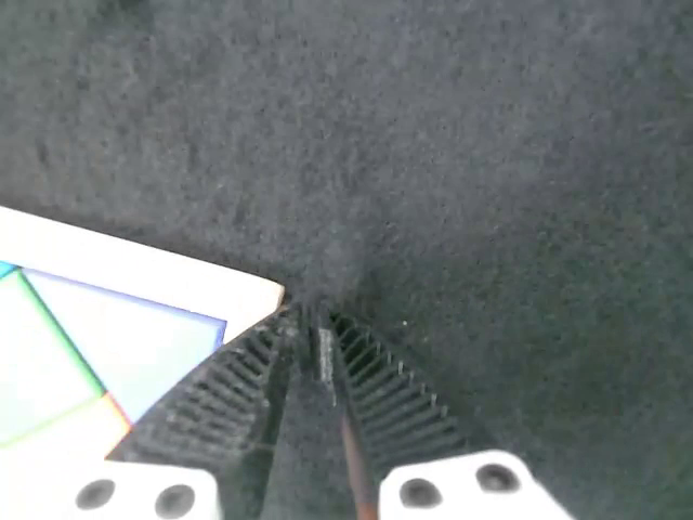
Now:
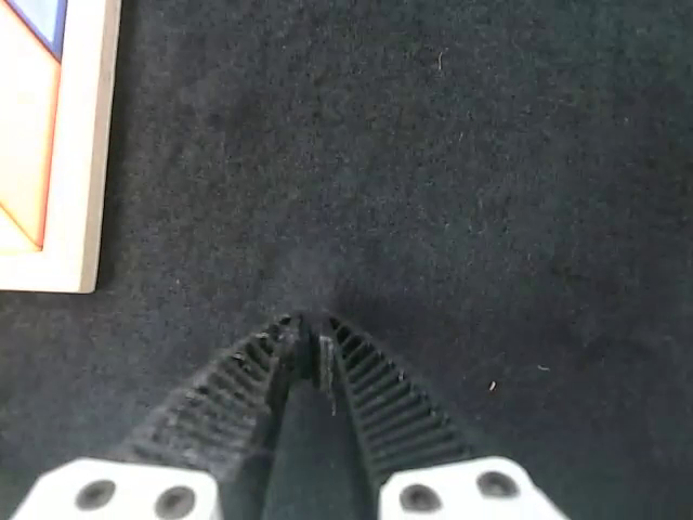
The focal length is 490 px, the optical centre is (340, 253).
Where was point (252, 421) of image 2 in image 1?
on the gripper
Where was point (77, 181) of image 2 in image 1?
out of view
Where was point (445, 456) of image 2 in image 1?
on the gripper
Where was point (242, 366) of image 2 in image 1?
on the gripper
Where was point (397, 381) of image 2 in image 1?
on the gripper
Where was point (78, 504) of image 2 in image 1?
on the gripper
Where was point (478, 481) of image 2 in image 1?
on the gripper
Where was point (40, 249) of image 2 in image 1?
out of view
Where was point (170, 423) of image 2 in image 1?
on the gripper
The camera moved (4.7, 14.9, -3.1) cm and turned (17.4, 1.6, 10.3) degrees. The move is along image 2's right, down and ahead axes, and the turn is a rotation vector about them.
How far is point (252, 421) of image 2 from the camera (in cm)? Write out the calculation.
Match in image 1: it moves with the camera, so can't triangulate
Depth ≈ 9.0 cm
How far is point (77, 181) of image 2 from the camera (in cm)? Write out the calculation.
Match in image 1: out of view, so can't triangulate
Depth ≈ 13.3 cm
